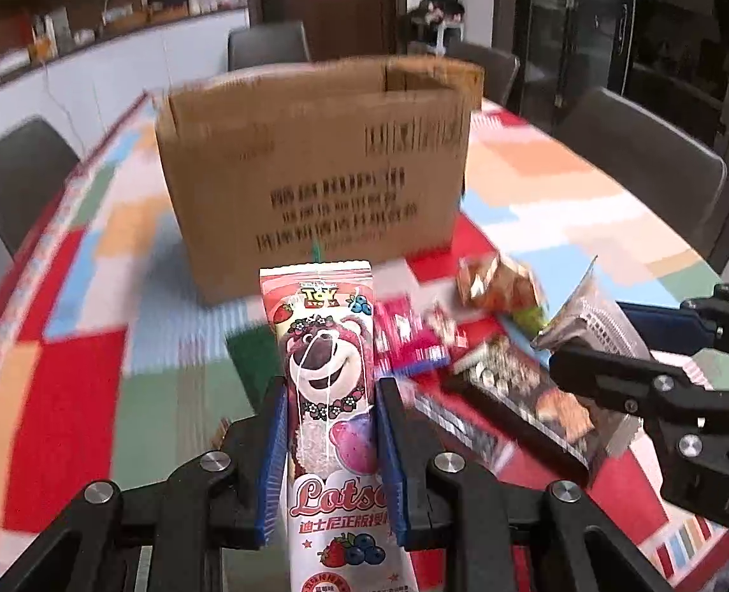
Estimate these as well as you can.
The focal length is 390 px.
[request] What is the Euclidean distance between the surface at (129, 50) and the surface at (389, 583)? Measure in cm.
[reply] About 224.3 cm, straight-line.
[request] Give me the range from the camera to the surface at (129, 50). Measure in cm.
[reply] Close to 144.0 cm.
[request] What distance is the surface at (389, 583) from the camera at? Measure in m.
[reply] Depth: 0.091 m.
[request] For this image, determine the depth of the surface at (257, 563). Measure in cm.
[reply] Approximately 16.9 cm.
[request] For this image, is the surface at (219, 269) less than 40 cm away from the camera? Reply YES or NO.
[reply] YES
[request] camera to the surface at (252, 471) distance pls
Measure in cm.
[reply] 7.6 cm from the camera.
